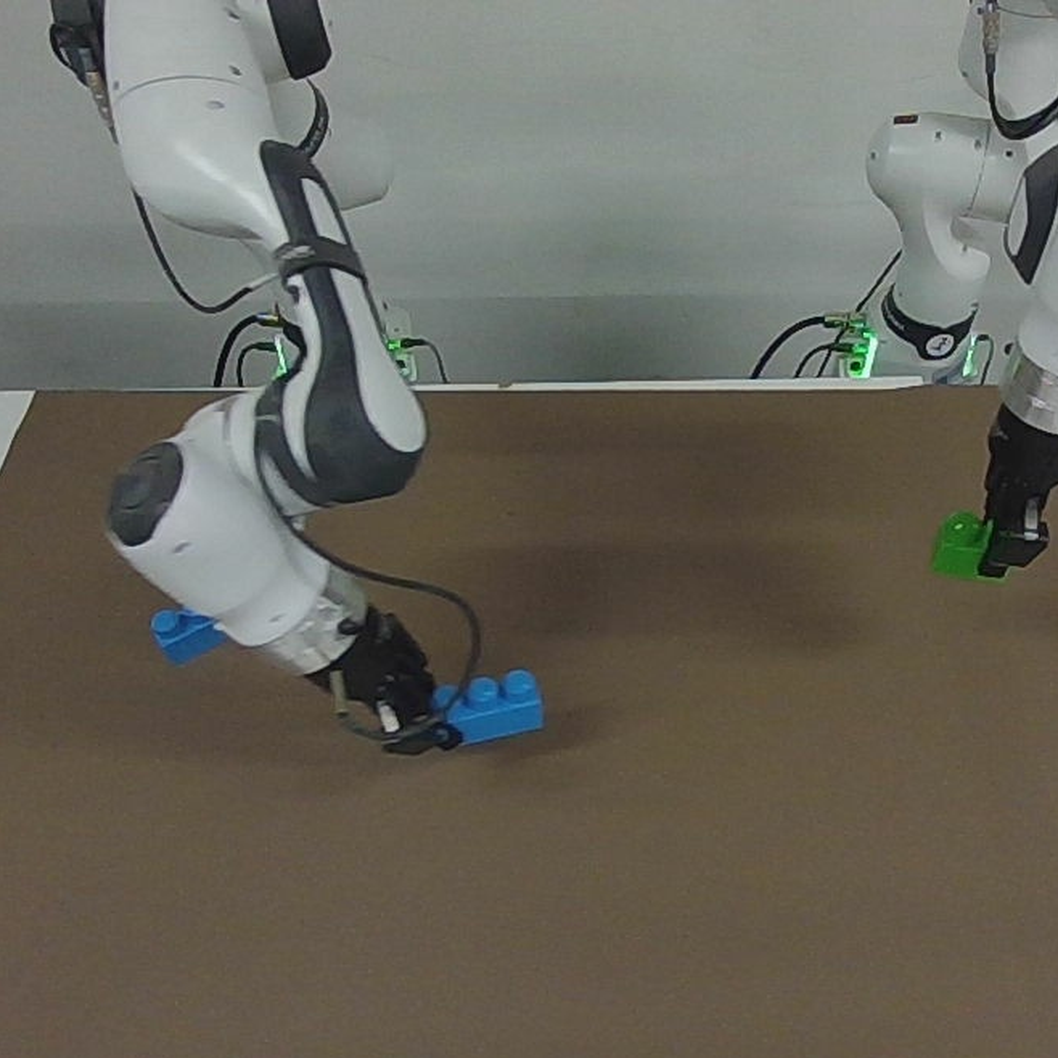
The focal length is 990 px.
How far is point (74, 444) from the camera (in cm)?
117.2
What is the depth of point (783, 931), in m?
0.86
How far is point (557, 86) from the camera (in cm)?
155.8
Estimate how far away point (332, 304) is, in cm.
66.6
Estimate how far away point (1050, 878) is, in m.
0.89
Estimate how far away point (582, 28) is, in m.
1.50
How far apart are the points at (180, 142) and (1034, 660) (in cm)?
88.5
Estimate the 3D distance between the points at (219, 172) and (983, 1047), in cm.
88.0
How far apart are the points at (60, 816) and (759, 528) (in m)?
0.75
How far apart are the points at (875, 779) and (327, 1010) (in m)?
0.53
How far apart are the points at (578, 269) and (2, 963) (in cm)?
142.8
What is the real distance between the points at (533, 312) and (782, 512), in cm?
98.9
